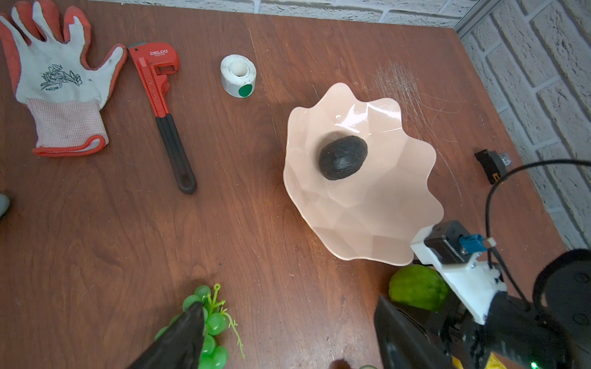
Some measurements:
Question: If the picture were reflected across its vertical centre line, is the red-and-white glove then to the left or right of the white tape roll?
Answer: right

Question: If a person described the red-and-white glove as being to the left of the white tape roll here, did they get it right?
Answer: yes

